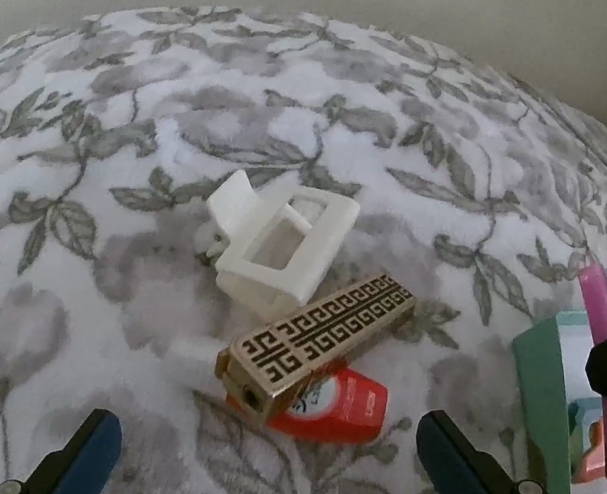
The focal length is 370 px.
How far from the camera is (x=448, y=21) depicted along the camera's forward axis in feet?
1.153

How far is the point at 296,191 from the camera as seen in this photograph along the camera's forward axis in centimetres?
14.4

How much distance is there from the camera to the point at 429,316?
153 mm

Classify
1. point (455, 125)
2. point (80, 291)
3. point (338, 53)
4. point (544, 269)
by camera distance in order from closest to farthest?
point (80, 291)
point (544, 269)
point (455, 125)
point (338, 53)

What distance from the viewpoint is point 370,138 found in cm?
19.9

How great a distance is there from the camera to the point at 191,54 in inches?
9.21

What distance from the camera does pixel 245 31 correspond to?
265 millimetres

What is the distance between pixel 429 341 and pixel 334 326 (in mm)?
60

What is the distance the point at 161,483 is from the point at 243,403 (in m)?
0.048

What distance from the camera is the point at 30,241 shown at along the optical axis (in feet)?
0.441

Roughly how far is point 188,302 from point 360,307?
0.065 meters

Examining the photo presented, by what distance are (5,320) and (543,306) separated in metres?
0.269

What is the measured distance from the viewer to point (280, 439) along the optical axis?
0.374 ft

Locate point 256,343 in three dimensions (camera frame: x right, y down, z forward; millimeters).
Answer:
(-13, 26, 94)

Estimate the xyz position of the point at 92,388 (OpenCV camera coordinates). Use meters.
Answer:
(-0.077, 0.049, 0.109)

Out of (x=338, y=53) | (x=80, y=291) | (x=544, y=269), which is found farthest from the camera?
(x=338, y=53)

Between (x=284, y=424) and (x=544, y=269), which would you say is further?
(x=544, y=269)

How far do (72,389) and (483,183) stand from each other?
0.787 ft

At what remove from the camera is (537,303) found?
173mm

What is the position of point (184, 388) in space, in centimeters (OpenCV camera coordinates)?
(-4.2, 4.9, 11.7)

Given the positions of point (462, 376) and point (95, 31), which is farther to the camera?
point (95, 31)

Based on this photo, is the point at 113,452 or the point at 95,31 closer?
the point at 113,452

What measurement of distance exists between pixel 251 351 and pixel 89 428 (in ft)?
0.171
